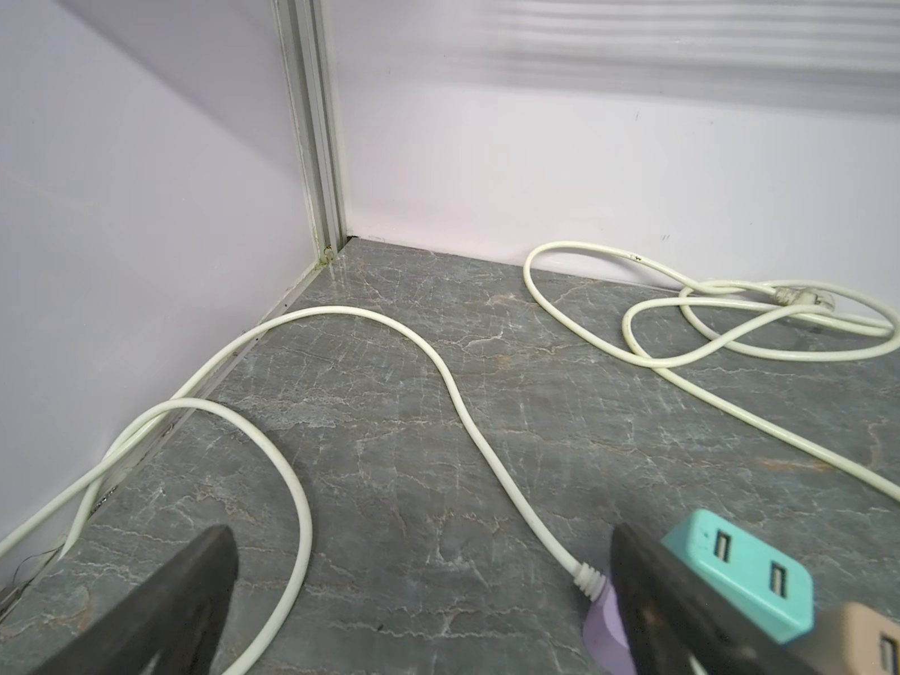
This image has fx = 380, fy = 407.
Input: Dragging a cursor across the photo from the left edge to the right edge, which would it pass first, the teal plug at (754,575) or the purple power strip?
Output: the purple power strip
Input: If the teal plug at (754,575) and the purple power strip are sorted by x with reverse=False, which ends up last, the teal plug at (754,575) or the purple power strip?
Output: the teal plug
